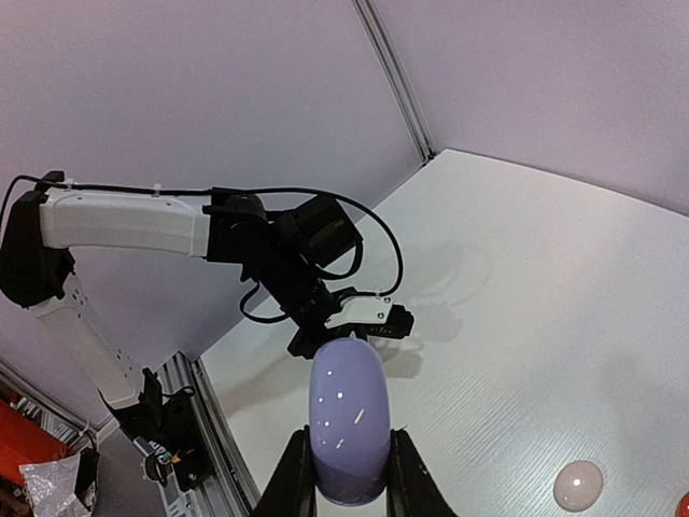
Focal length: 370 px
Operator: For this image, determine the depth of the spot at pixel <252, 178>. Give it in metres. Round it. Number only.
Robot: 0.66
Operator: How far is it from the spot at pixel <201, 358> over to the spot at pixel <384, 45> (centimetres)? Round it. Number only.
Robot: 73
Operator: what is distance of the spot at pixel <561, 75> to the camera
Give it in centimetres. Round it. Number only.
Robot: 44
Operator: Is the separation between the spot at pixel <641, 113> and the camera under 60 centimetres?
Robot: yes
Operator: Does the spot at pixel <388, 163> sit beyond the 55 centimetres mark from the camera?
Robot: yes
